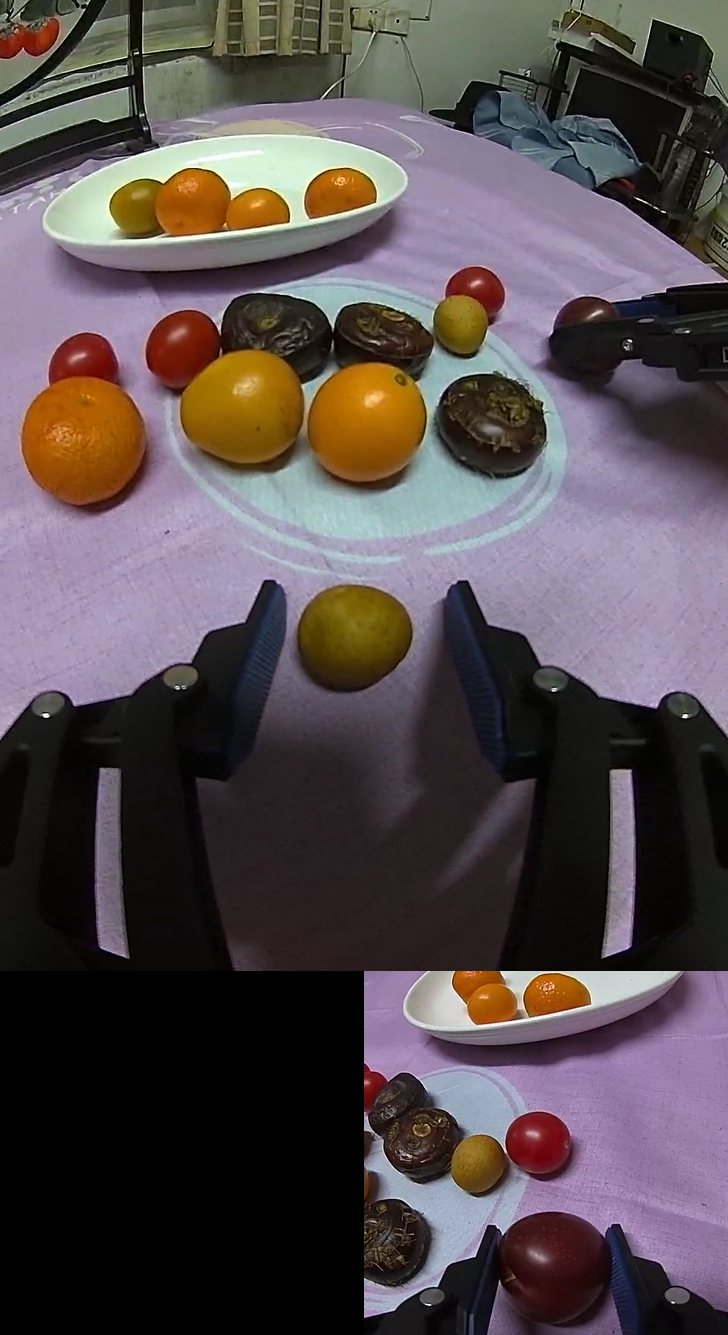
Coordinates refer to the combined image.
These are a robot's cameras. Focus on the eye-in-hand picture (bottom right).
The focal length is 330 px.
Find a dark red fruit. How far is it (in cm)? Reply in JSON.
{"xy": [554, 1266], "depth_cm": 9.3}
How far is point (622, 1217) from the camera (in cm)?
13.3
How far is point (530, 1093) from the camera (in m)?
0.190
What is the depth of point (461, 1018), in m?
0.256
